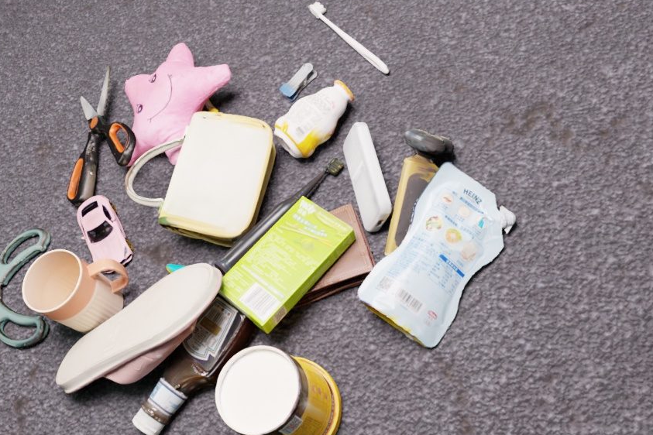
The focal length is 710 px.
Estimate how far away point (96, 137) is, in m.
1.026
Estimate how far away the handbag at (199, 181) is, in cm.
92.2
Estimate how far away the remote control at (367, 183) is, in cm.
86.8
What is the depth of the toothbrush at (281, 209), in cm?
88.5
